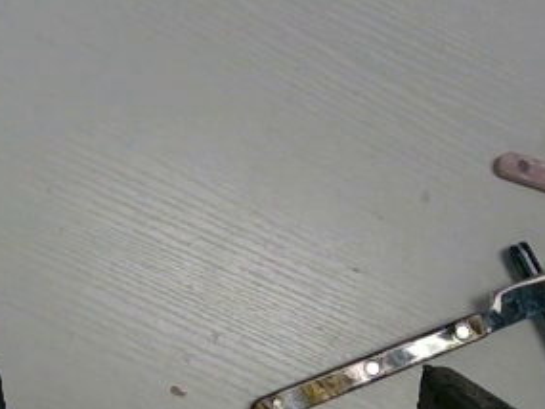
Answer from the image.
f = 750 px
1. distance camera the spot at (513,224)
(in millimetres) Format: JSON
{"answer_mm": 381}
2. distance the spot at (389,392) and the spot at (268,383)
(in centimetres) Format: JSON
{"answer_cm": 6}
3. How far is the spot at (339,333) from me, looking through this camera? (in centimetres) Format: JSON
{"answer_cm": 35}
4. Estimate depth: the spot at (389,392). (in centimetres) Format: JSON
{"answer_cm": 35}
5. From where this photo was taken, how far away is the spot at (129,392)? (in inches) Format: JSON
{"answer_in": 13}
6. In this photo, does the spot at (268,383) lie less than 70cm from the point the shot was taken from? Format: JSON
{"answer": true}
